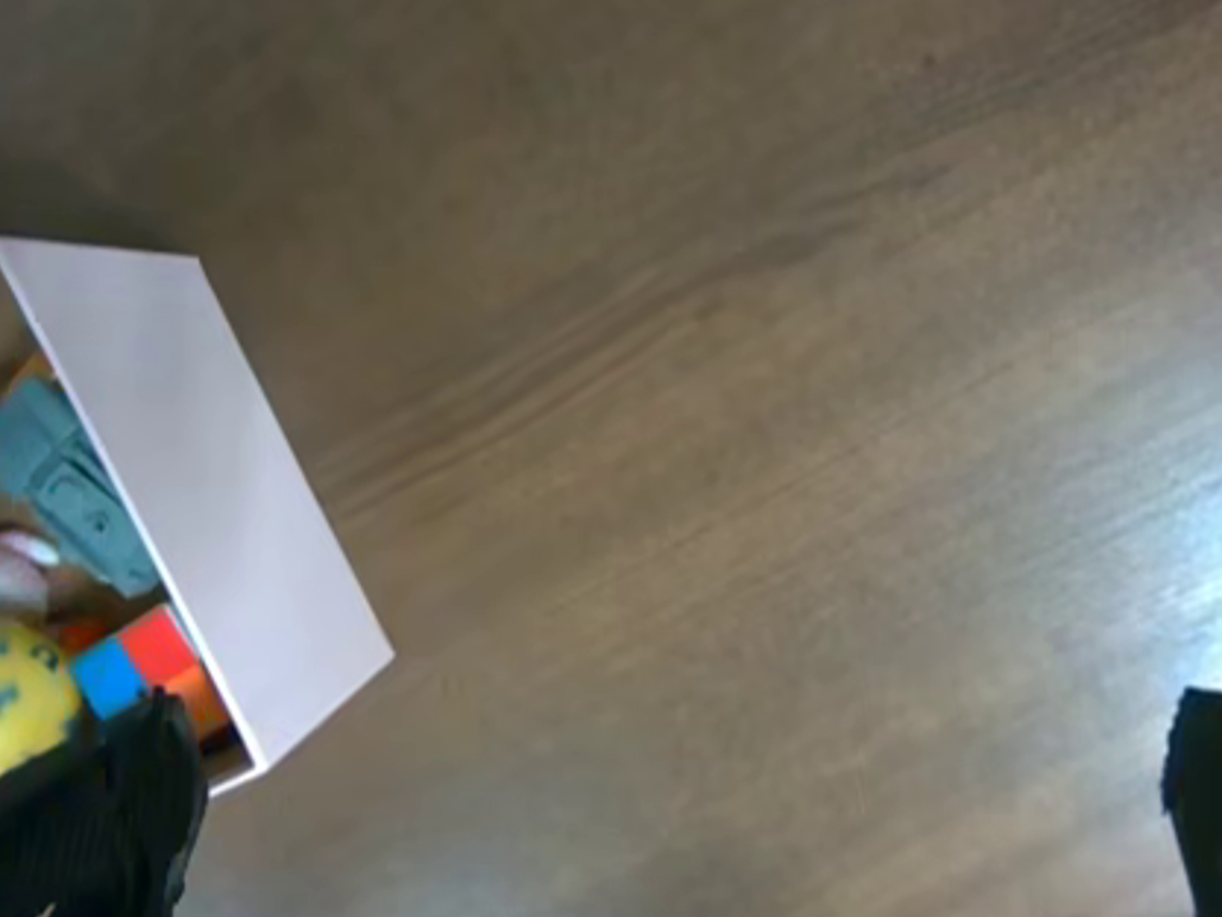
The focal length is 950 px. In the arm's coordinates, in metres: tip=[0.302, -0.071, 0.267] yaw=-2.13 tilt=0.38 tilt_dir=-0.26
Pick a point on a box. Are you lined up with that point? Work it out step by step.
Box: pixel (104, 306)
Going straight down, the gripper lands at: (746, 442)
Offset right in the picture ~ -0.216 m
Offset up in the picture ~ 0.050 m
Picture right, in the arm's axes = (cos(yaw), sin(yaw)) = (cos(-2.13), sin(-2.13)) = (-0.531, -0.848)
Picture up, in the arm's axes = (-sin(yaw), cos(yaw)) = (0.848, -0.531)
Move = offset right * picture right + offset up * picture up = -0.216 * (-0.531, -0.848) + 0.050 * (0.848, -0.531) = (0.157, 0.157) m
Target = tip + move = (0.302, -0.071) + (0.157, 0.157) = (0.459, 0.086) m
Distance to move = sqrt(0.157**2 + 0.157**2) = 0.222 m
Lined up (within 0.02 m)? 0.222 >= 0.02, so no
